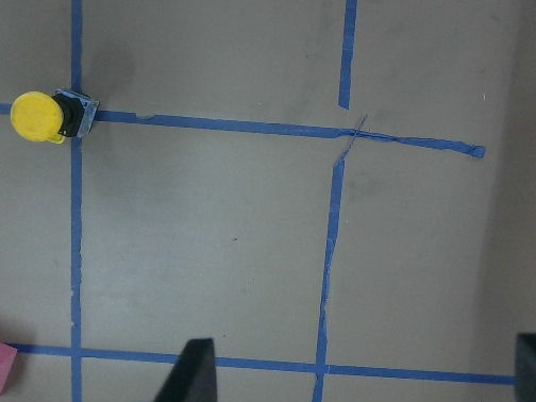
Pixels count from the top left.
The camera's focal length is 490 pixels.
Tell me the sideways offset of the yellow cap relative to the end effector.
left 9.1 inches

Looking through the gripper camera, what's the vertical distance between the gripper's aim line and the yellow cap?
up 3.1 inches

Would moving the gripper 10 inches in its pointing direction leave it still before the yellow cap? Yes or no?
no

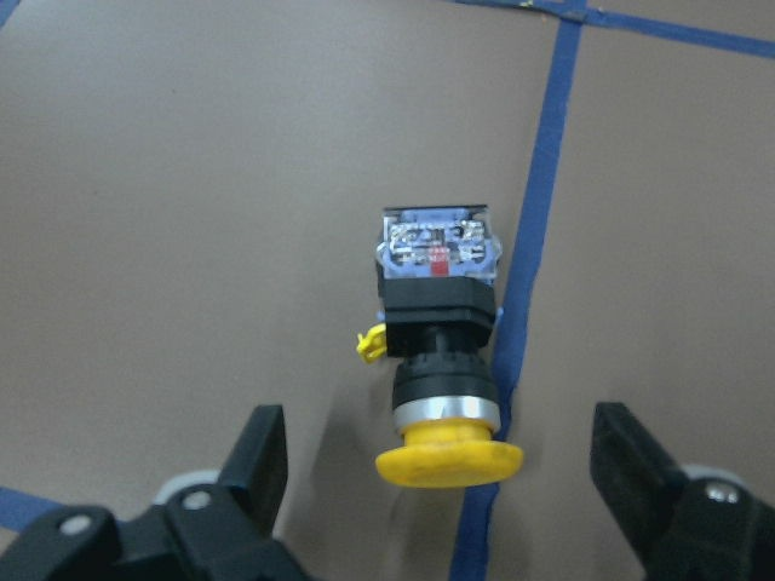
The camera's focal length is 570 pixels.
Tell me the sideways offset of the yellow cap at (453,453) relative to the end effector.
right 0.1 inches

